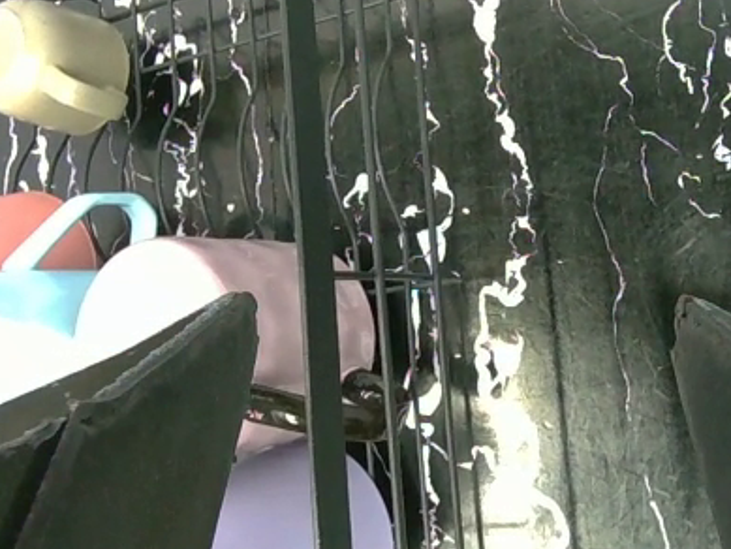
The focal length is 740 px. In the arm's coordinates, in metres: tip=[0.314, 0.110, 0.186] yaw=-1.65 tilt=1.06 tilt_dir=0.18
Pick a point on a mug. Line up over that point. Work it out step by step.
Mug: pixel (49, 66)
Spot straight below the gripper: (635, 317)
Offset right in the image ≈ -0.263 m
Offset up in the image ≈ 0.124 m
Image right, in the arm's axes = (cos(yaw), sin(yaw)) = (cos(-1.65), sin(-1.65)) = (-0.079, -0.997)
Image up, in the arm's axes = (-sin(yaw), cos(yaw)) = (0.997, -0.079)
Move = offset right × image right + offset up × image up = -0.263 × (-0.079, -0.997) + 0.124 × (0.997, -0.079) = (0.144, 0.252) m
Target = tip + move = (0.314, 0.110) + (0.144, 0.252) = (0.458, 0.362) m
Length of the move = √(0.144² + 0.252²) = 0.290 m
Lined up before the move (within 0.02 m)? 0.290 ≥ 0.02, so no
